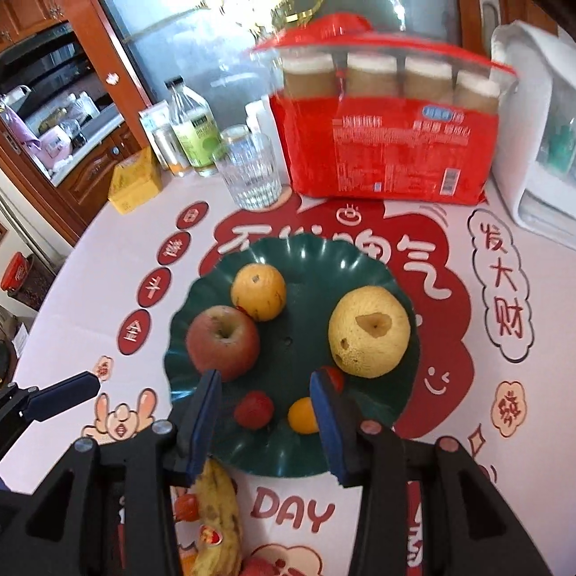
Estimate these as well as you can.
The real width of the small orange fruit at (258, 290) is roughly 0.053 m.
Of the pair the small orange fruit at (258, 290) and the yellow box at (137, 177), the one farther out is the yellow box.
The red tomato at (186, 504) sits 0.184 m from the camera.
